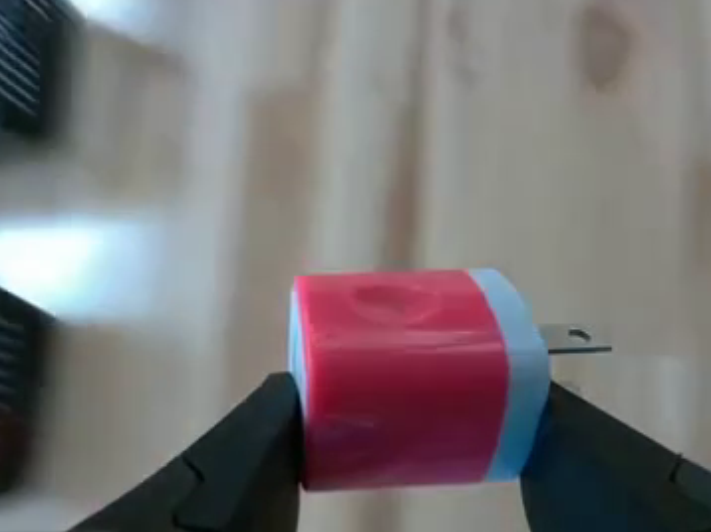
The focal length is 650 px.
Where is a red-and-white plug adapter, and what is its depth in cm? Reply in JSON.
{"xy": [414, 378], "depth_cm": 8.5}
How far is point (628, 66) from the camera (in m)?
0.221
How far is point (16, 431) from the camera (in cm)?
29.4
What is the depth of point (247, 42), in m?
0.300
